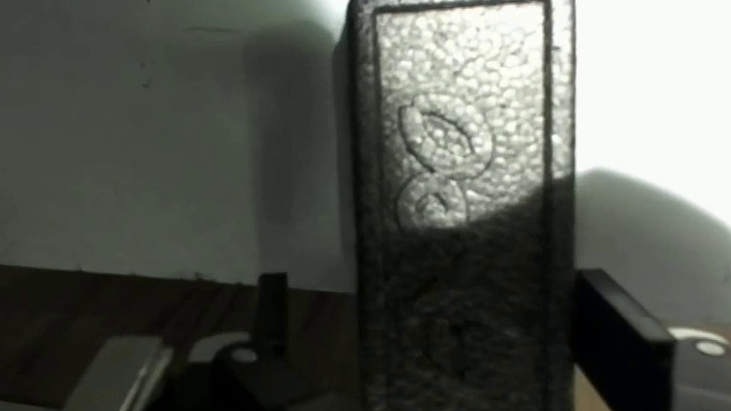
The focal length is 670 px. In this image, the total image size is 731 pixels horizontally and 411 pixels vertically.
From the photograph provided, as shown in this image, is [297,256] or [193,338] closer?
[297,256]

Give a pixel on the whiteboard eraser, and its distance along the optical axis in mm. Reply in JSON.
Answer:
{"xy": [462, 183], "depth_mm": 155}

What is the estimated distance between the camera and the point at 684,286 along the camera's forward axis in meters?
0.179

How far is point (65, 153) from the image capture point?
19.4cm

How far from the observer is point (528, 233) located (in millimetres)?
156

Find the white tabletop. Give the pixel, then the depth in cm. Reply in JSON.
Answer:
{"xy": [117, 147], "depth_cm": 19.2}

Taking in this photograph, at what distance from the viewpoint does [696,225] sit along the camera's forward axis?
18.0 cm

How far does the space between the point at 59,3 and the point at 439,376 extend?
15.0 cm

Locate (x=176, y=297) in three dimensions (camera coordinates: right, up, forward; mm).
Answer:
(-163, -79, 560)

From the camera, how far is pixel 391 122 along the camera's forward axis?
15.4 centimetres

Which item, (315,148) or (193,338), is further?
(193,338)

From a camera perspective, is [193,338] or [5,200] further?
[193,338]

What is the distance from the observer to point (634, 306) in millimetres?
144

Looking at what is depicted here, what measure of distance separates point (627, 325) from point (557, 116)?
0.158ft

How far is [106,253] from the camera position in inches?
7.58

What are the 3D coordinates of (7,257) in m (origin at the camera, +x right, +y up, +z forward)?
(-0.109, -0.016, 0.195)

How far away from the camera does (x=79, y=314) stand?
51.7cm

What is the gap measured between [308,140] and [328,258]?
0.034m

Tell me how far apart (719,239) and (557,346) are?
57 mm
